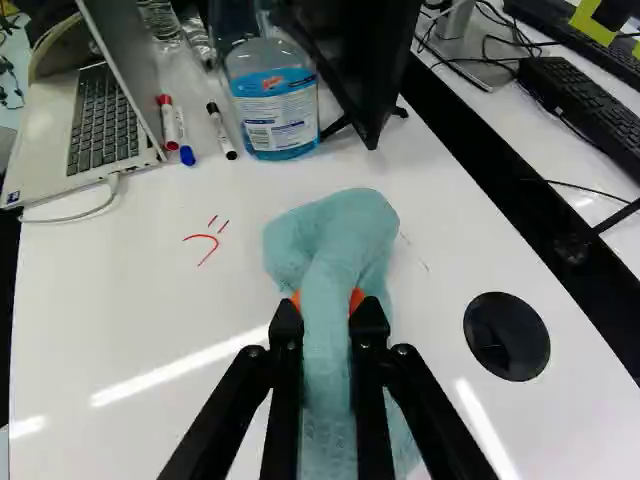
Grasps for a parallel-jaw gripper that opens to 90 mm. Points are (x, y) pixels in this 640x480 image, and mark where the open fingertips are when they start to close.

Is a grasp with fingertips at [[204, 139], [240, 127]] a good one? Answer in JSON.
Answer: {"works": true}

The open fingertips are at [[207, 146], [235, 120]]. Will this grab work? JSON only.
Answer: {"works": false, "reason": "blocked"}

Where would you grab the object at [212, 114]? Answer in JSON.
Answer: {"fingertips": [[211, 136], [233, 128]]}

